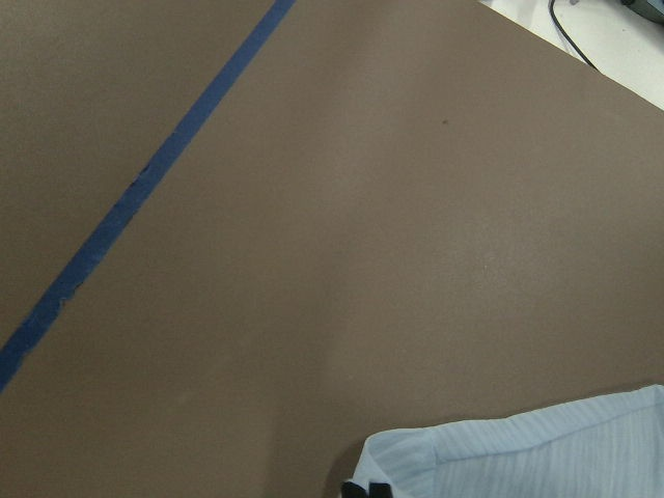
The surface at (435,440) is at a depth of 21.8 cm.
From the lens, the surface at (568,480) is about 22.8 cm away.
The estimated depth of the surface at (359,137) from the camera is 27.2 cm.
